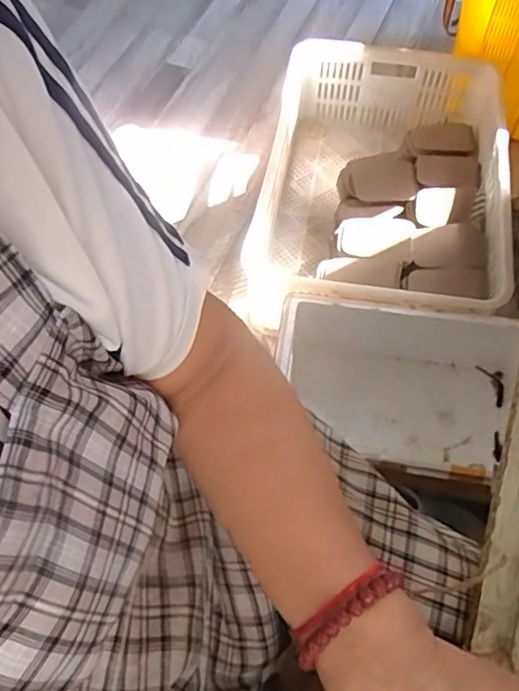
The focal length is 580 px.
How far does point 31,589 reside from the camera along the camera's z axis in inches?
8.26

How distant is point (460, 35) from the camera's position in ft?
4.35

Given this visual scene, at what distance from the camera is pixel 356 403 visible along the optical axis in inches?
40.39

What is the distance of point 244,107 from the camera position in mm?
1560

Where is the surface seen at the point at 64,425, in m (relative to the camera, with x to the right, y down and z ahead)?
(-0.073, 0.030, 0.220)

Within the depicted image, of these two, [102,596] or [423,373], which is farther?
[423,373]

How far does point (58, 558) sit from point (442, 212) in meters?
1.08

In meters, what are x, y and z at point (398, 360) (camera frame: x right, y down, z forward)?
(0.251, 0.026, 1.059)

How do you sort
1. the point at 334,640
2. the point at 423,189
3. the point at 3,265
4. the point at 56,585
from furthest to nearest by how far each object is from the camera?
1. the point at 423,189
2. the point at 334,640
3. the point at 56,585
4. the point at 3,265

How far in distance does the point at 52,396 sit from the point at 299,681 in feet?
1.11

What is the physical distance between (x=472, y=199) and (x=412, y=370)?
15.11 inches

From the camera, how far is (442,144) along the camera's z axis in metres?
1.30

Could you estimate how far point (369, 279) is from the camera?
1.02m

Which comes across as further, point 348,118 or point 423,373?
point 348,118

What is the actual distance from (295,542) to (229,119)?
1.42m

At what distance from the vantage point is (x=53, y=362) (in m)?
0.21

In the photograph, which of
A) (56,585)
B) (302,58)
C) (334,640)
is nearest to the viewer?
(56,585)

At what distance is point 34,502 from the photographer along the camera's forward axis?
202 millimetres

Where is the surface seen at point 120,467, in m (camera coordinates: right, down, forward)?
(-0.061, 0.054, 0.258)

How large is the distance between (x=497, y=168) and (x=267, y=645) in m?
0.97

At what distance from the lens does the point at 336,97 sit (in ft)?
4.63

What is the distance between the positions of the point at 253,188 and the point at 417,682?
1.18 m

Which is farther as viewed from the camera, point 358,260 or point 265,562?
point 358,260
